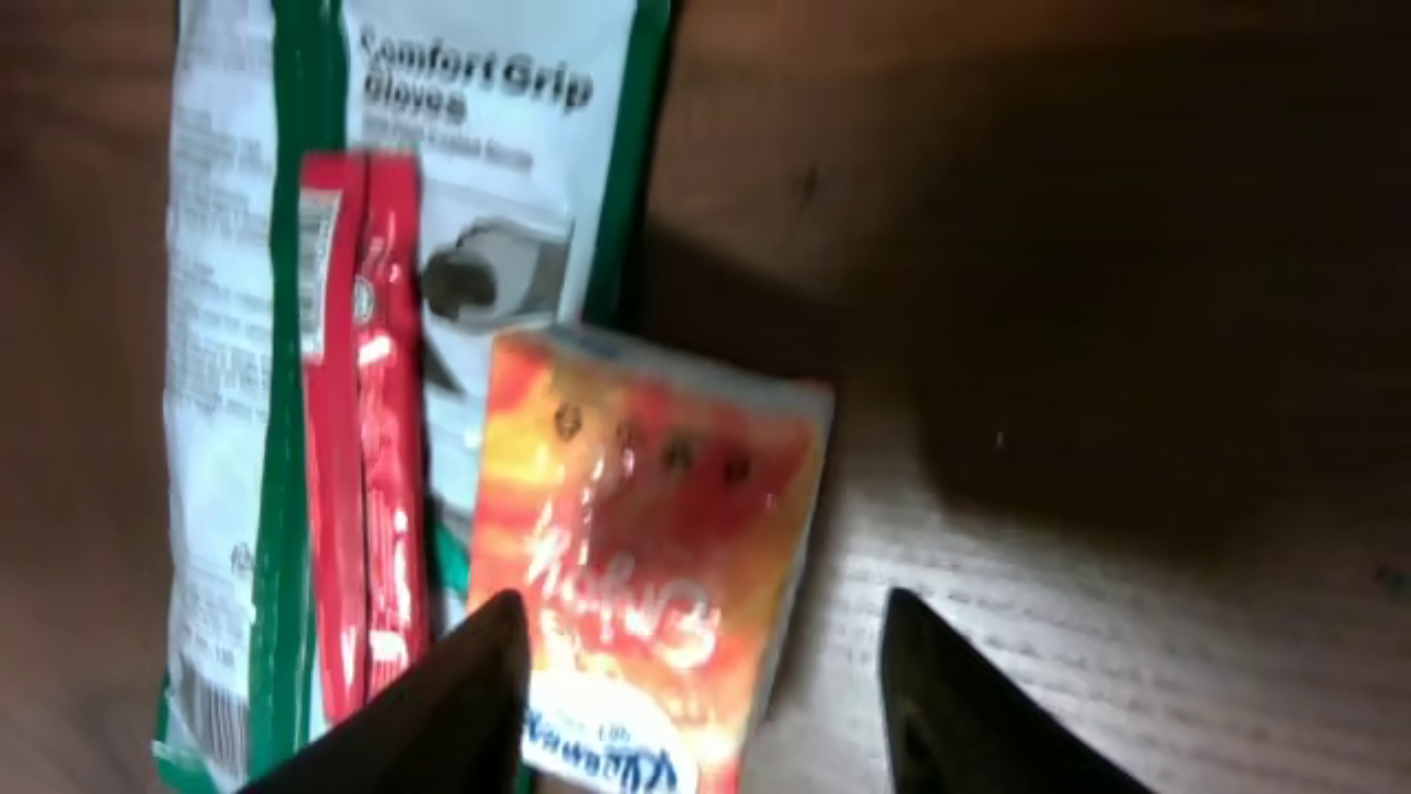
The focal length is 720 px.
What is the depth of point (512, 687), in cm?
8.1
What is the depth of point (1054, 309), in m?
0.10
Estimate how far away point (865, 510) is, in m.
0.12
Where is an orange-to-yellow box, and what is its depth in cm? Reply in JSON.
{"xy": [651, 530], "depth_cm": 10.5}
